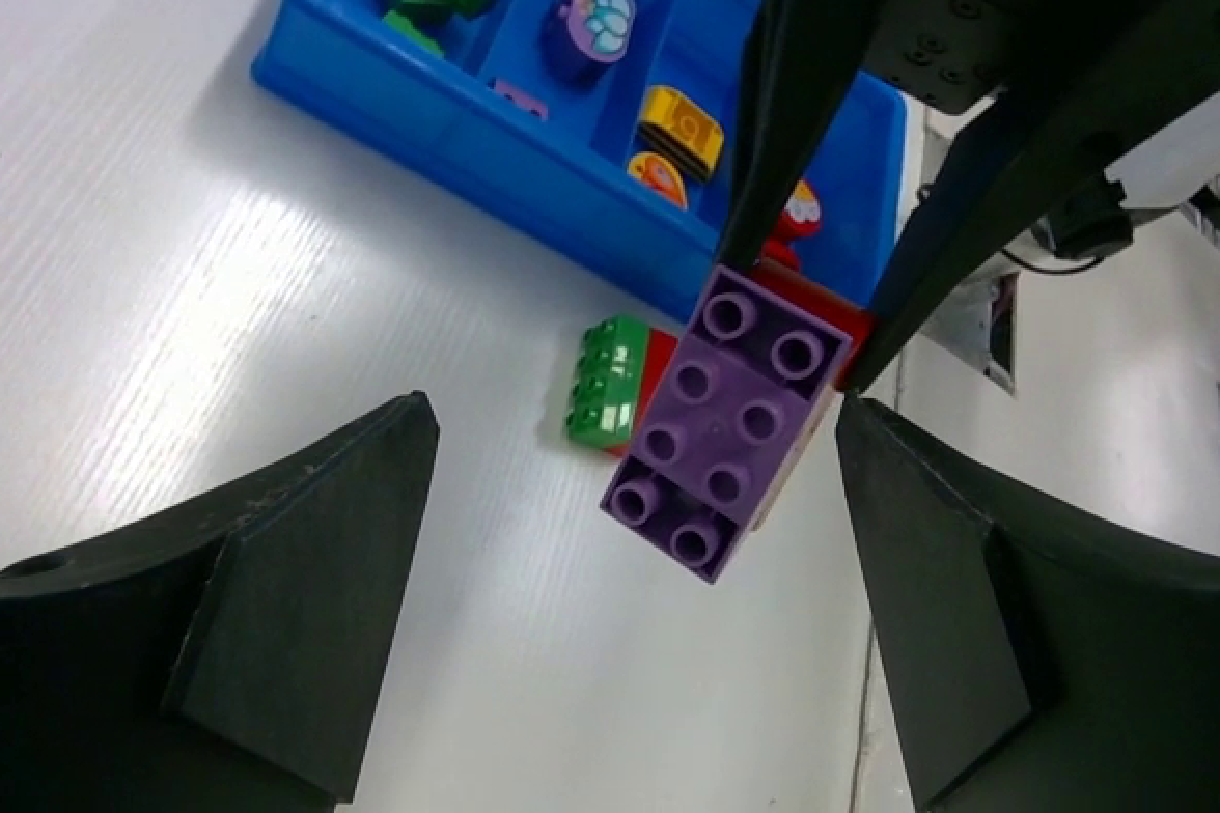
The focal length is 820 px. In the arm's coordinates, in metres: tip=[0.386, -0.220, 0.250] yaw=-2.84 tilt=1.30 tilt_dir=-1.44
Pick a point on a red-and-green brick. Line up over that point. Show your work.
Red-and-green brick: at (613, 384)
Spot straight below the gripper: (339, 545)
Offset right in the picture: about 0.116 m
Offset up in the picture: about 0.082 m
Picture right, in the arm's axes = (cos(yaw), sin(yaw)) = (cos(-2.84), sin(-2.84)) = (-0.955, -0.297)
Picture up, in the arm's axes = (-sin(yaw), cos(yaw)) = (0.297, -0.955)
Move = offset right * picture right + offset up * picture up = 0.116 * (-0.955, -0.297) + 0.082 * (0.297, -0.955) = (-0.086, -0.113) m
New position = tip + move = (0.386, -0.220) + (-0.086, -0.113) = (0.300, -0.333) m
Length of the move = sqrt((-0.086)^2 + (-0.113)^2) = 0.142 m
Lined up before the move (within 0.02 m)? 0.142 >= 0.02, so no
